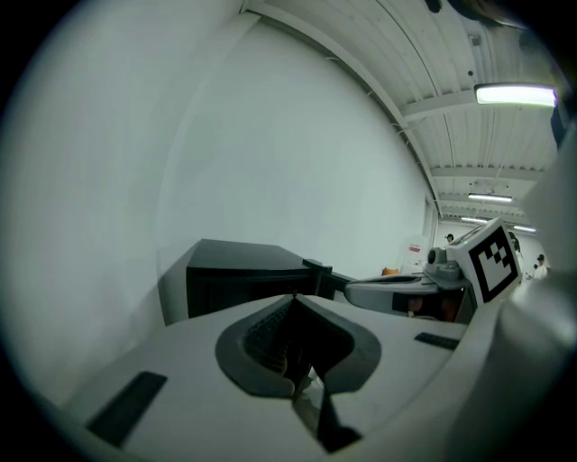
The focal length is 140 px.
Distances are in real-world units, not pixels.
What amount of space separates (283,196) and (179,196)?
1.592ft

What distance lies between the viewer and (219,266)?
0.283m

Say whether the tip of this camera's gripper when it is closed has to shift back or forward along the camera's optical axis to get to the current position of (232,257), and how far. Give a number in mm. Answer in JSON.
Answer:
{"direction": "forward", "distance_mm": 259}

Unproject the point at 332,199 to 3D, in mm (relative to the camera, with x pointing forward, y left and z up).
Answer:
(878, -270, 195)

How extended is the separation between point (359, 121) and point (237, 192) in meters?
1.232

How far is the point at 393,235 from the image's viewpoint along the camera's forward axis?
148.4 cm

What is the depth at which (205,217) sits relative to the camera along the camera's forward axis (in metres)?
0.531

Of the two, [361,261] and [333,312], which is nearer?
[333,312]

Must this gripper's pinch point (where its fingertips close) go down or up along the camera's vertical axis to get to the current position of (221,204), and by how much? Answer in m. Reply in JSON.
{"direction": "up", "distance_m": 0.163}

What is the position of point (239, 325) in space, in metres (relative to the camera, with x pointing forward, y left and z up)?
(0.062, 0.028, -0.052)

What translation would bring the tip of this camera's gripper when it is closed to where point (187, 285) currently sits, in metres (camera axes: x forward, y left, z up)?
(0.126, 0.230, -0.067)

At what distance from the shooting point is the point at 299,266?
40.3 centimetres

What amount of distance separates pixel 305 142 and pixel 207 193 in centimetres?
60.5

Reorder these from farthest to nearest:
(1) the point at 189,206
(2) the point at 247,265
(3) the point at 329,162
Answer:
(3) the point at 329,162
(1) the point at 189,206
(2) the point at 247,265

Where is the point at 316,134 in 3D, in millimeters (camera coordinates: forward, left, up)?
(760, -160, 600)

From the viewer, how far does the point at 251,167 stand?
1.978ft

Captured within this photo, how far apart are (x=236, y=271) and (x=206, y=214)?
378mm

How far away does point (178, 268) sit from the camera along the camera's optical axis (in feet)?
1.613

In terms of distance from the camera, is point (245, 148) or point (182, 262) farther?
point (245, 148)

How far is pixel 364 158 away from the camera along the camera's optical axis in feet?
3.369

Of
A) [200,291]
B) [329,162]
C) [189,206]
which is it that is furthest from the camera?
[329,162]

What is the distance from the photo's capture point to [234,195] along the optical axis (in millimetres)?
584

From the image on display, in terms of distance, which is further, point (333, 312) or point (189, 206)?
point (189, 206)

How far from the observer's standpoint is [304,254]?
818 mm

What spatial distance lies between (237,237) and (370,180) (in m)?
1.173

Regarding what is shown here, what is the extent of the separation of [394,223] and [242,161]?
1.766m

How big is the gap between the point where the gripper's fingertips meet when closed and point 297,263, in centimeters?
33.8
